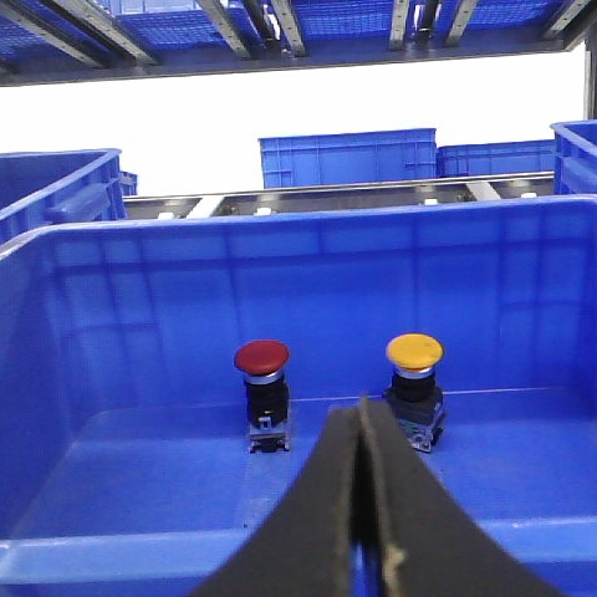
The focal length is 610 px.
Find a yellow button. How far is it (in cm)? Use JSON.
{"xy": [411, 351], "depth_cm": 42.4}
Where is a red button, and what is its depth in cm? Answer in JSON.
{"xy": [261, 357], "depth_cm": 43.2}
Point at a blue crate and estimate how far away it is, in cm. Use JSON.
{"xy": [593, 447], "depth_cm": 44.0}
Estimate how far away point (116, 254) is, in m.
0.460
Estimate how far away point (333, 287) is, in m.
0.468
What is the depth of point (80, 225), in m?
0.458
